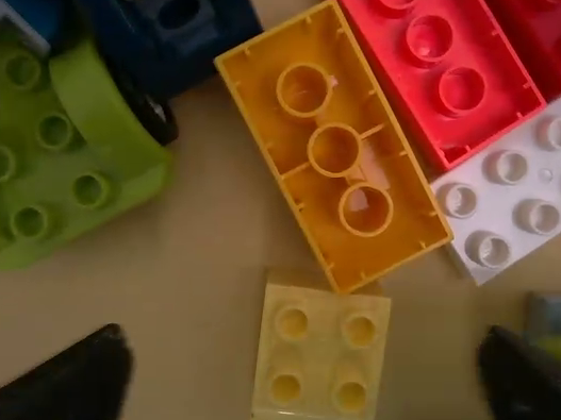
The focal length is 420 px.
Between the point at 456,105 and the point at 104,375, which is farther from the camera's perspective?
the point at 456,105

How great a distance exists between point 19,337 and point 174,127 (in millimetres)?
81

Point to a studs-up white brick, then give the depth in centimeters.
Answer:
[557,179], 11.1 centimeters

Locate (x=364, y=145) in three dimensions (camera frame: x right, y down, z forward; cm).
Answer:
(2.1, -1.6, 10.4)

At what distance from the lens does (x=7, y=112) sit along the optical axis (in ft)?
0.339

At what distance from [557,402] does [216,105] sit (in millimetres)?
106

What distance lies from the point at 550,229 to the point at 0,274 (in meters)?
0.161

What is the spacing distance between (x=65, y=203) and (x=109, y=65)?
3.6cm

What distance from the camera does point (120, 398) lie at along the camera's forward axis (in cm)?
9.6

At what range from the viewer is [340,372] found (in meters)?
0.107

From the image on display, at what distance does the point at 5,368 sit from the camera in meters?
0.132

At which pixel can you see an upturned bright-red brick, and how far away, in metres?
(410, 29), 0.108 metres

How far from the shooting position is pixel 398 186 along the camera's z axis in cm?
10.5

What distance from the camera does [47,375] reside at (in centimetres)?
7.0

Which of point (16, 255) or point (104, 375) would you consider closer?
point (104, 375)

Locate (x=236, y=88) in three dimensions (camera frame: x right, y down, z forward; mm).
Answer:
(-11, -29, 101)

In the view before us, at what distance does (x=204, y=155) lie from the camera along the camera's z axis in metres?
0.124

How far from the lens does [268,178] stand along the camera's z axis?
0.405 feet

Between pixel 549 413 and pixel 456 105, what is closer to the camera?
pixel 549 413
